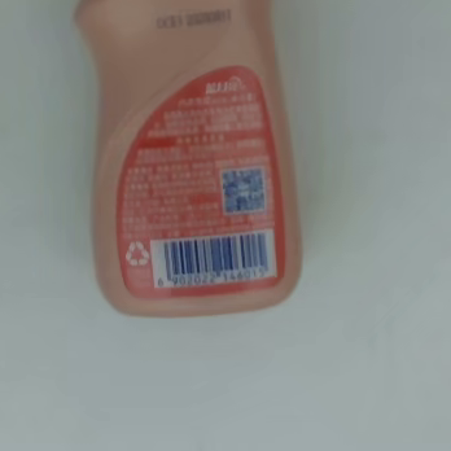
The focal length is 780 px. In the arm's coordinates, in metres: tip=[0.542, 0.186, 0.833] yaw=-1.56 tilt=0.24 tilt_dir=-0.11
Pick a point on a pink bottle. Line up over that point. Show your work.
Pink bottle: pixel (198, 232)
Going straight down, the gripper lands at: (202, 255)
Offset right in the image ≈ -0.001 m
Offset up in the image ≈ 0.006 m
Image right, in the arm's axes = (cos(yaw), sin(yaw)) = (cos(-1.56), sin(-1.56)) = (0.011, -1.000)
Image up, in the arm's axes = (-sin(yaw), cos(yaw)) = (1.000, 0.011)
Move = offset right * image right + offset up * image up = -0.001 * (0.011, -1.000) + 0.006 * (1.000, 0.011) = (0.006, 0.001) m
New position = tip + move = (0.542, 0.186) + (0.006, 0.001) = (0.548, 0.187) m
Distance to move = sqrt(0.006^2 + 0.001^2) = 0.006 m
Lined up before the move (within 0.02 m)? 0.006 < 0.02, so yes
